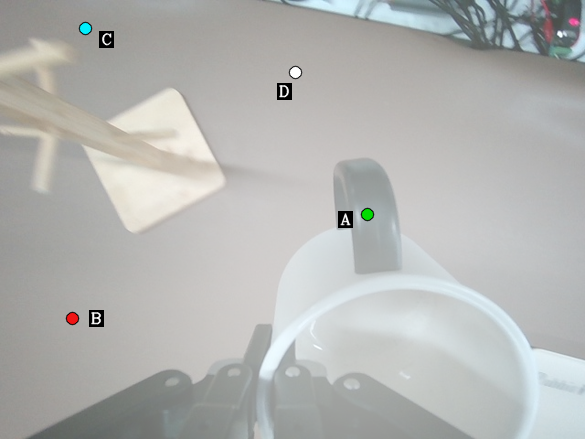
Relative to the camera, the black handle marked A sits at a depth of 4.5 inches.
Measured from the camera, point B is 20.4 inches away.
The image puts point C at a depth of 20.5 inches.
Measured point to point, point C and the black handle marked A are 23.5 inches apart.
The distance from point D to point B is 19.3 inches.
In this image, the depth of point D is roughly 20.4 inches.
